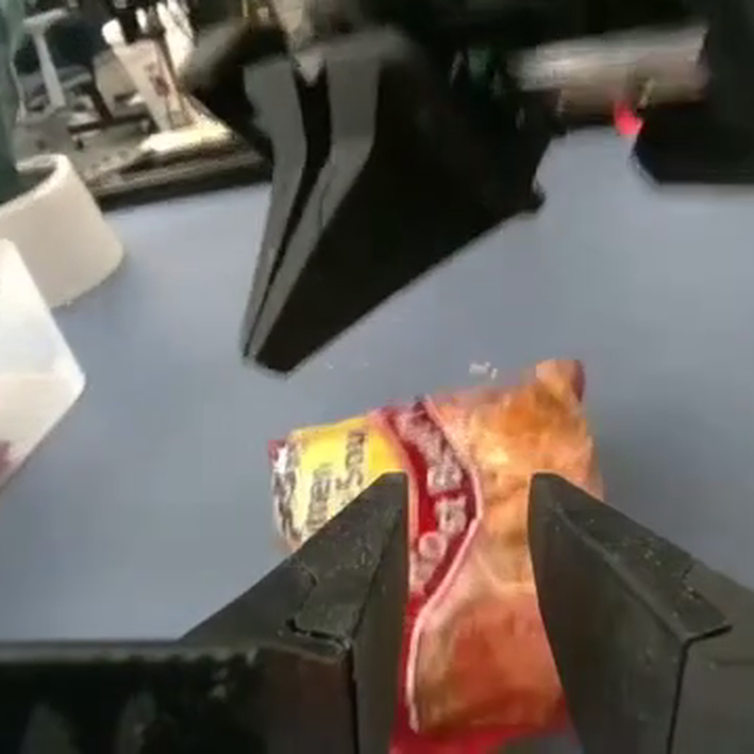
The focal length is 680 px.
- the packet at (453, 472) offset from the jaw tips along pointing direction (mm): 50
